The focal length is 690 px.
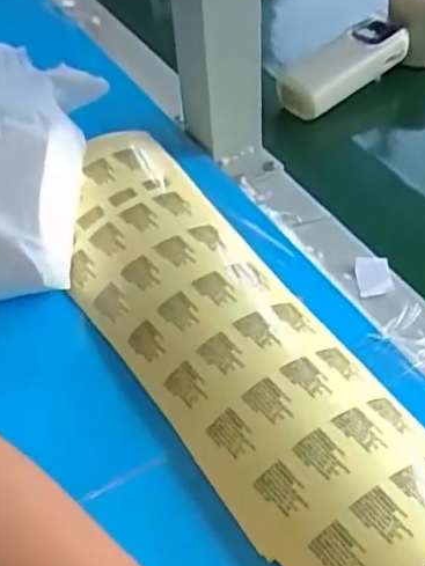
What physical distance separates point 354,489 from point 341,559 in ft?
0.10

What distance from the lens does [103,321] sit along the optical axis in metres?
0.37

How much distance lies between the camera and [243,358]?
32.9 cm

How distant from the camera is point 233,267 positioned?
0.38 m

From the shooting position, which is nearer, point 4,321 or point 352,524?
point 352,524

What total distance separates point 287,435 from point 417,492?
0.06m

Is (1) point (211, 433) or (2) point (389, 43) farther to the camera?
(2) point (389, 43)

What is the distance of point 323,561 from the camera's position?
0.840ft

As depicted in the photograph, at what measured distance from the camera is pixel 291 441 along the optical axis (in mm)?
292

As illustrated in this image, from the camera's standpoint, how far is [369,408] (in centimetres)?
30.6

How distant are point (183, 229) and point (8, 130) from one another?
4.26 inches

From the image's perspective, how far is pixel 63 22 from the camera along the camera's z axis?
0.67 m

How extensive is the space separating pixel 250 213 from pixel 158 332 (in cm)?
12.4

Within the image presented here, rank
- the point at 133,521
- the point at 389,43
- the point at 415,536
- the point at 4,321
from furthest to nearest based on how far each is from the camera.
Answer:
the point at 389,43 > the point at 4,321 > the point at 133,521 > the point at 415,536

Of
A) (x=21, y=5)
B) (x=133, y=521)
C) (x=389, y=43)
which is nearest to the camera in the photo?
(x=133, y=521)

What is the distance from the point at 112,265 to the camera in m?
0.40

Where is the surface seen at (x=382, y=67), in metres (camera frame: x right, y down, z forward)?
(0.133, -0.163, 0.564)

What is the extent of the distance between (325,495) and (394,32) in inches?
15.98

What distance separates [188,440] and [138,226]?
0.484ft

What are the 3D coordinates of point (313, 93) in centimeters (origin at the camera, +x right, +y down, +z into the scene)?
(7.4, -13.4, 52.8)

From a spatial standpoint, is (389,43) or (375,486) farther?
(389,43)

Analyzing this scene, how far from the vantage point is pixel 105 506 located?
30.2 cm

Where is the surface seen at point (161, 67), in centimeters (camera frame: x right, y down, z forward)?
(-4.5, -19.1, 67.5)
